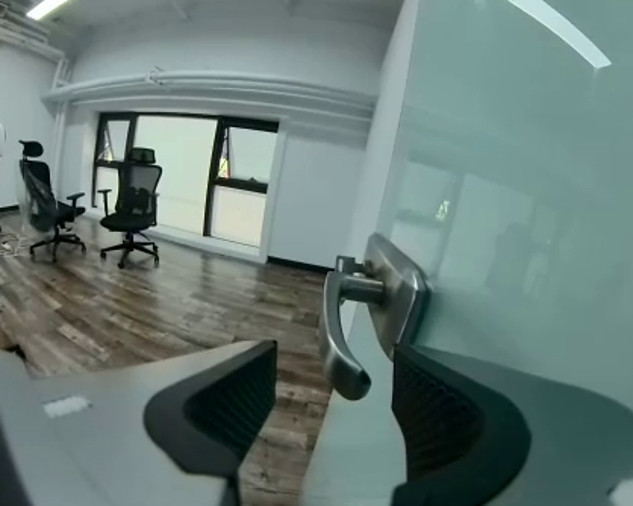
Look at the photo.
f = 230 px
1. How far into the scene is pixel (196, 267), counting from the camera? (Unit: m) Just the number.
2.27
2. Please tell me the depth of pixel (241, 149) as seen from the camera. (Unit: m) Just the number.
2.59
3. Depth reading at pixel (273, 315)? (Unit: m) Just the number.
1.81
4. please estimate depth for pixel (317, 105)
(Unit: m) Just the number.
2.13
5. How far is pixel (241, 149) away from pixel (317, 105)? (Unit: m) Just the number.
1.08
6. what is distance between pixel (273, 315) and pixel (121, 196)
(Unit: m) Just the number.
2.03
